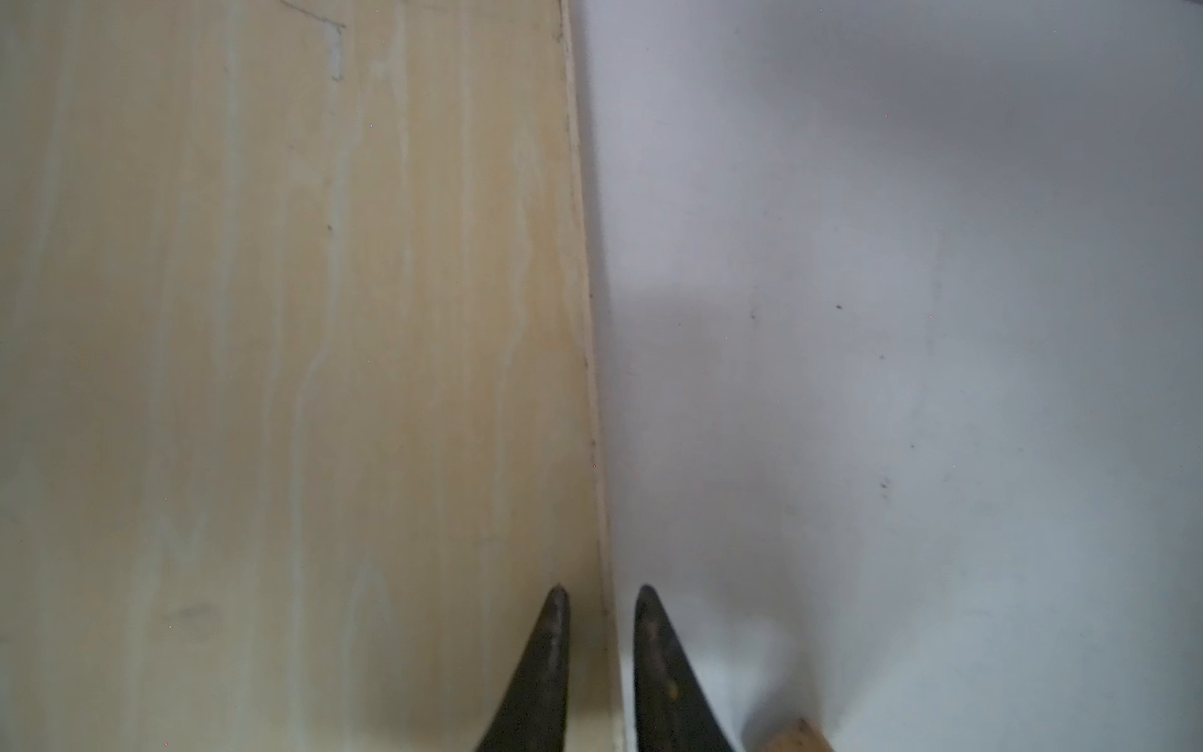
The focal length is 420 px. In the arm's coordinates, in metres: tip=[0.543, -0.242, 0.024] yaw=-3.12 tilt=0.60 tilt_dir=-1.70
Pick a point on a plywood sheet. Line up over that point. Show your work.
Plywood sheet: at (292, 327)
Spot straight below the gripper: (597, 600)
Gap right in the picture ≈ -0.071 m
Gap up in the picture ≈ 0.060 m
Picture right, in the arm's axes = (cos(yaw), sin(yaw)) = (cos(-3.12), sin(-3.12)) = (-1.000, -0.022)
Picture up, in the arm's axes = (-sin(yaw), cos(yaw)) = (0.022, -1.000)
Move = gap right × picture right + gap up × picture up = -0.071 × (-1.000, -0.022) + 0.060 × (0.022, -1.000) = (0.072, -0.058) m
Goal = tip + move = (0.543, -0.242) + (0.072, -0.058) = (0.615, -0.300) m
Distance to move = √(0.072² + (-0.058)²) = 0.092 m
Already lined up (within 0.02 m)? 0.092 ≥ 0.02, so no
